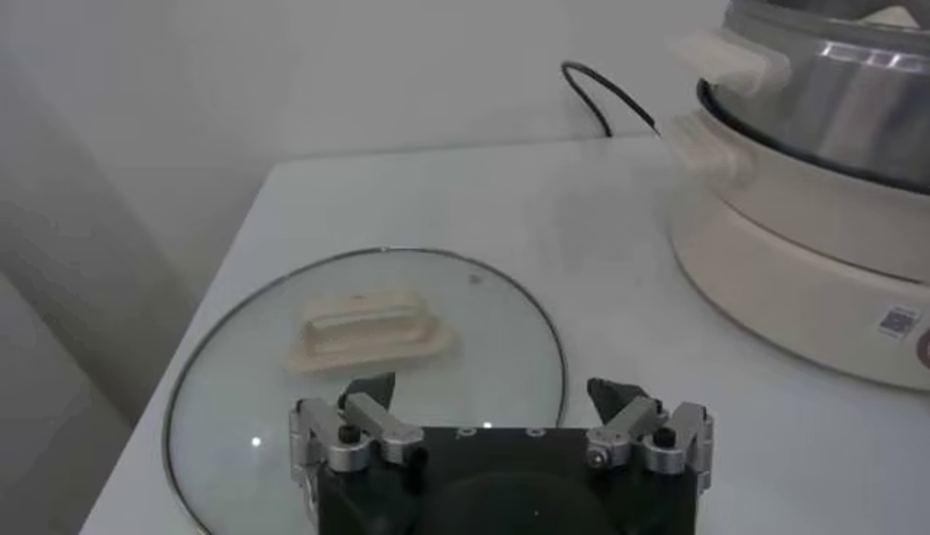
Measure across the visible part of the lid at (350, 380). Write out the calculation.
Actual size ≈ 28.7 cm
Endpoints: (165, 460), (535, 301)
Apparent size = √((535 - 165)² + (460 - 301)²) = 403 px
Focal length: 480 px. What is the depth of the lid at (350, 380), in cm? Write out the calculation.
Distance from the camera = focal length · actual size / apparent size = 480 · 28.7 / 403 = 34.2 cm
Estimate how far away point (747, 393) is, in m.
0.335
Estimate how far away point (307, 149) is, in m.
0.633
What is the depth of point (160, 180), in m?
0.638
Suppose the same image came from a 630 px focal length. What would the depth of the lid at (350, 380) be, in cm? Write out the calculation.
Distance from the camera = focal length · actual size / apparent size = 630 · 28.7 / 403 = 44.9 cm
